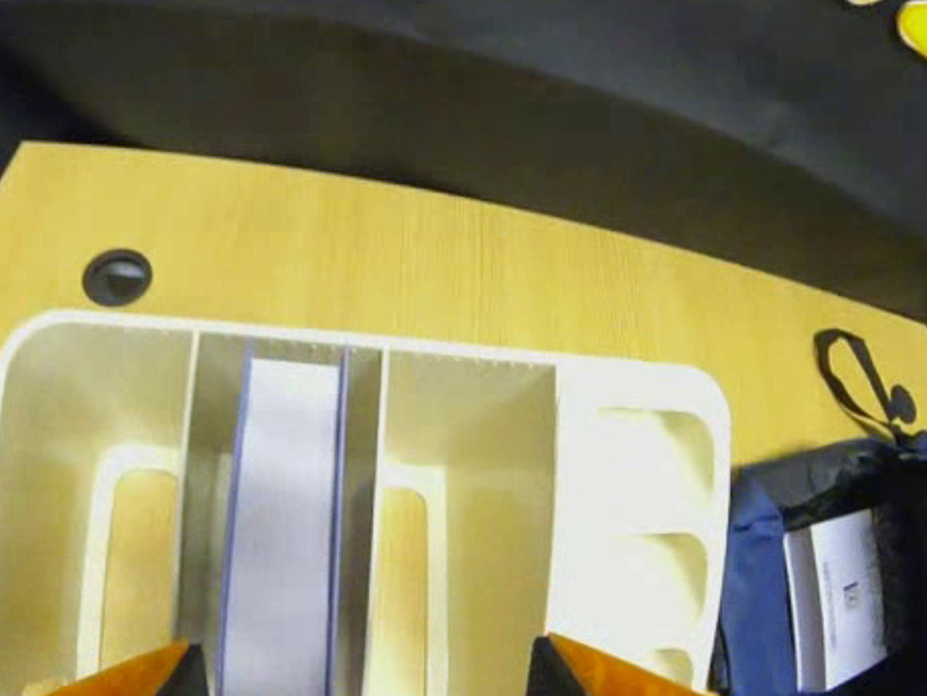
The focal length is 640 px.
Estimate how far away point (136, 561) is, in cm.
37.3
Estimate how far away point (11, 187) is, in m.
0.471
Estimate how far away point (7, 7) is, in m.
0.335
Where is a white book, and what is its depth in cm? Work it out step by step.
Position in the image: (278, 577)
Endpoints: (223, 581), (333, 586)
Size in pixels = √((333 − 223)² + (586 − 581)²) = 110 px
Real size ≈ 3.3 cm
Distance = focal length × real size ÷ size in pixels = 640 × 3.3 ÷ 110 = 19.2 cm
